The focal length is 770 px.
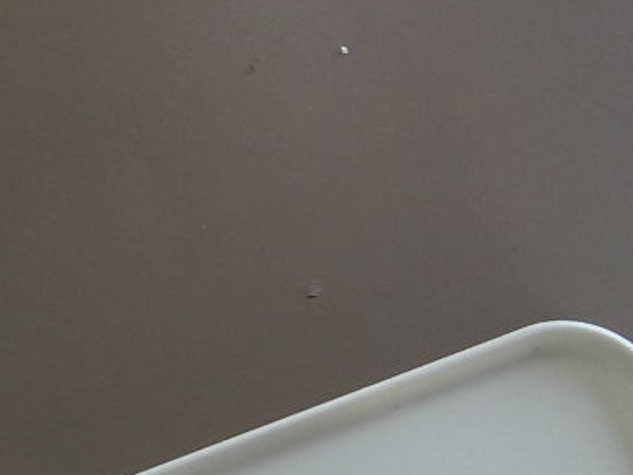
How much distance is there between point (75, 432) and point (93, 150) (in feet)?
0.372

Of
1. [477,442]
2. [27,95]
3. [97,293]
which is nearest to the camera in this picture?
[477,442]

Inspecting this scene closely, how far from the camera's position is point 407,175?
29.9 cm

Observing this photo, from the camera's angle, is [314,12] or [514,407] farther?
[314,12]

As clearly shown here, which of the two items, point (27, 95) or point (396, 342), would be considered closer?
point (396, 342)

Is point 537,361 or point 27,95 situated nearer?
point 537,361

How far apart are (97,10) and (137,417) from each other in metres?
0.171

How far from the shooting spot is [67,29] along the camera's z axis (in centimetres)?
32.1

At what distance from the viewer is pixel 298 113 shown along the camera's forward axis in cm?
30.7

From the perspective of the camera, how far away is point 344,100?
307 mm

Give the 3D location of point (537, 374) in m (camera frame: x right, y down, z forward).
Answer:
(0.077, 0.049, 0.278)

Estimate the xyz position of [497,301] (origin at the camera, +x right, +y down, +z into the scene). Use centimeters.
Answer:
(6.5, 2.4, 28.7)

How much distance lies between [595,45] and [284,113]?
119 millimetres

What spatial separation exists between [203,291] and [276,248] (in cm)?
3.3

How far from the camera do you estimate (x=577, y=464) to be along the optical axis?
271mm

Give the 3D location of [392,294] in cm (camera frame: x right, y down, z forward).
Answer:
(2.8, 2.1, 29.0)

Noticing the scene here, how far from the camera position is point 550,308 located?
286 mm

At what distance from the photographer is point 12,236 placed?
303 millimetres

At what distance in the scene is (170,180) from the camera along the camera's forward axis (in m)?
0.304

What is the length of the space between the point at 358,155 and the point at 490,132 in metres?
0.050

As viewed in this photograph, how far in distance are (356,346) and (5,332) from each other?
0.454 feet

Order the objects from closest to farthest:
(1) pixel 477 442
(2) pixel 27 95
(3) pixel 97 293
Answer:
1. (1) pixel 477 442
2. (3) pixel 97 293
3. (2) pixel 27 95

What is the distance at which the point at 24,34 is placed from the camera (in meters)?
0.322
